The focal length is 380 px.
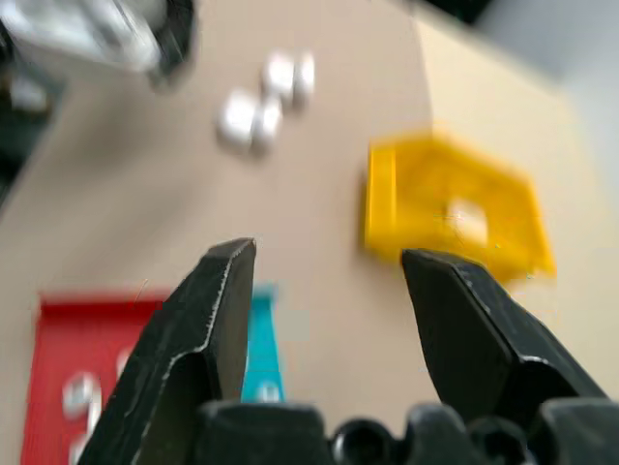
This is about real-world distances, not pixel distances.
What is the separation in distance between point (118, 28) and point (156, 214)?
0.550ft

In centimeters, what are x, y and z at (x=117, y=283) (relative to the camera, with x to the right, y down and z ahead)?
(-12.3, 3.4, 25.1)

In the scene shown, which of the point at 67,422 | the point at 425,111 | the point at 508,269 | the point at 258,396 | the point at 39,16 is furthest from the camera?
the point at 425,111

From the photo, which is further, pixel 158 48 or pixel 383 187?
pixel 383 187

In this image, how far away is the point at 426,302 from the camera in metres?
0.088

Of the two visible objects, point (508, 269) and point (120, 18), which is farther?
point (508, 269)

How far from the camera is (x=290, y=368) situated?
27.0 cm

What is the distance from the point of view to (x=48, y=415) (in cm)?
20.1

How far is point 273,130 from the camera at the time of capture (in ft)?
1.092

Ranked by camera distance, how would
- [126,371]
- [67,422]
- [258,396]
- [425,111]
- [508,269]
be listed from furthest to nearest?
[425,111]
[508,269]
[258,396]
[67,422]
[126,371]

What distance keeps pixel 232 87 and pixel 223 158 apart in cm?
9.1

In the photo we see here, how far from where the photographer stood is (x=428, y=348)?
8.6 cm

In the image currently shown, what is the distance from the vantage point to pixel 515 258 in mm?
319

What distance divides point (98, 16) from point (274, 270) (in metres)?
0.207

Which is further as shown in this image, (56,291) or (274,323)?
(274,323)

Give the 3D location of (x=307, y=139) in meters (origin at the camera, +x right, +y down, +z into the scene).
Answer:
(0.003, -0.092, 0.387)

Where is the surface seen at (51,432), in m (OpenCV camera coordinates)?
(-0.132, 0.105, 0.198)

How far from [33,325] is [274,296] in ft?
0.500

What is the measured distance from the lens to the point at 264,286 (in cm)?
29.2

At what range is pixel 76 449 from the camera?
0.199 m

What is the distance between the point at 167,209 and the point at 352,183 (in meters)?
0.180

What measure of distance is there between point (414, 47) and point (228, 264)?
0.624 metres

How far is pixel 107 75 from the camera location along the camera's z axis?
0.476ft
